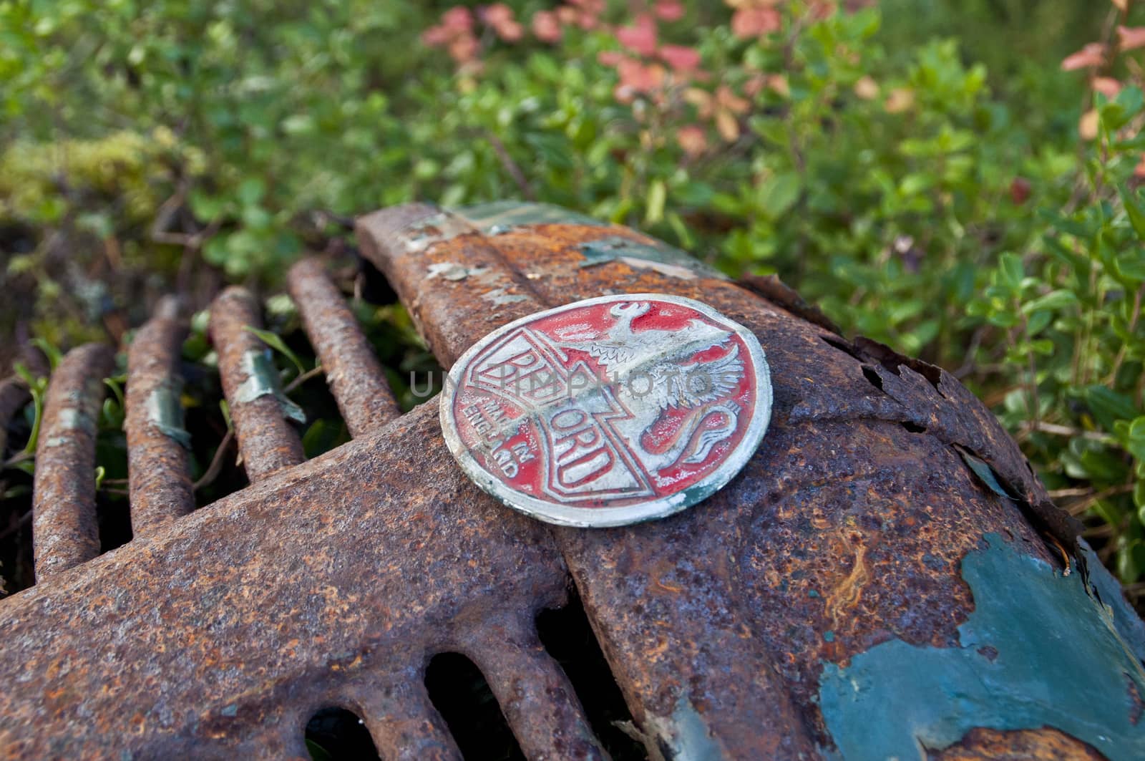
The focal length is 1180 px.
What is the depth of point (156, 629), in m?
0.230
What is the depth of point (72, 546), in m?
0.255
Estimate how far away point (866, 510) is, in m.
0.238
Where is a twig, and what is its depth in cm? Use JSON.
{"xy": [1097, 497], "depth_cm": 33.3}
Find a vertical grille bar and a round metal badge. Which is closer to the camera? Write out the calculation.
Vertical grille bar: at (69, 463), depth ≈ 27.9 cm
Round metal badge: at (608, 408), depth ≈ 24.5 cm
Compare the depths: 24.5 < 27.9
Answer: round metal badge
